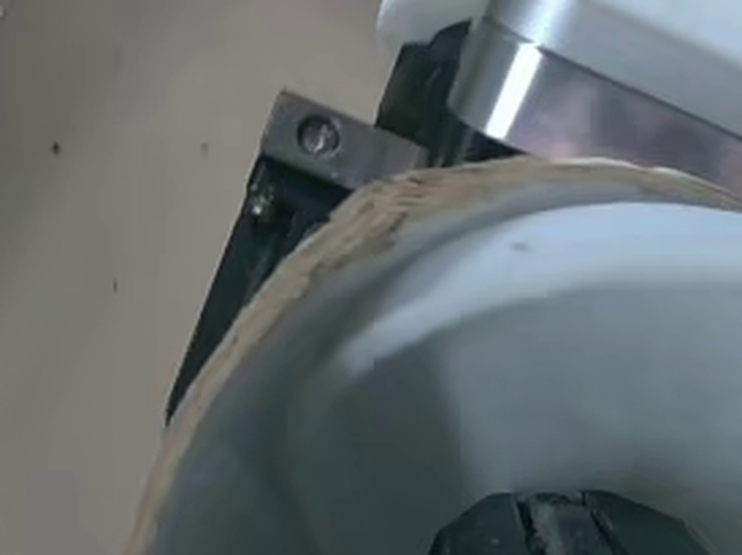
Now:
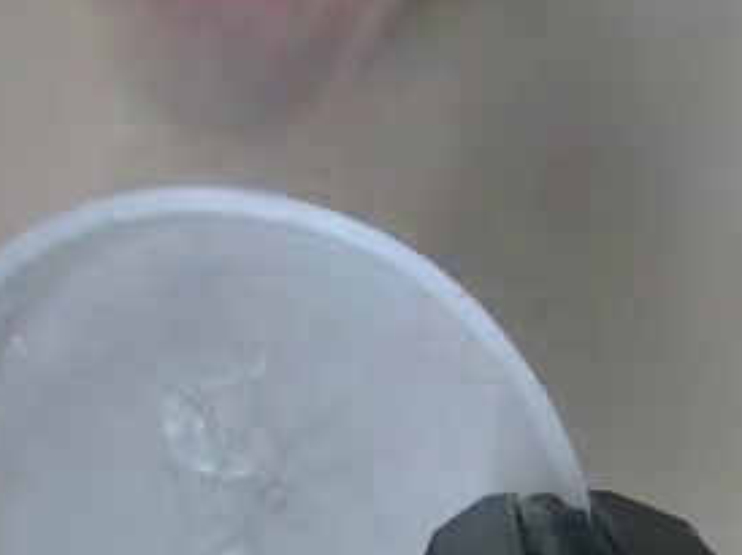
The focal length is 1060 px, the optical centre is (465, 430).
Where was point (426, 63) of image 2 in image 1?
out of view
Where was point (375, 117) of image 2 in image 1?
out of view
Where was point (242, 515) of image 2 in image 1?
out of view
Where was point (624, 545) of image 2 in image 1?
on the gripper
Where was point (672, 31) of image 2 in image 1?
out of view
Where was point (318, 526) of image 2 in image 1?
out of view
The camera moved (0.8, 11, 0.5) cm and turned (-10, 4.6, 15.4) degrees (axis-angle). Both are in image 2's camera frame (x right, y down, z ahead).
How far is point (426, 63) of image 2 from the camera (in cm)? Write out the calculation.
In image 1: out of view, so can't triangulate
Depth ≈ 20.3 cm
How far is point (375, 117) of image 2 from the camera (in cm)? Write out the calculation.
In image 1: out of view, so can't triangulate
Depth ≈ 20.0 cm
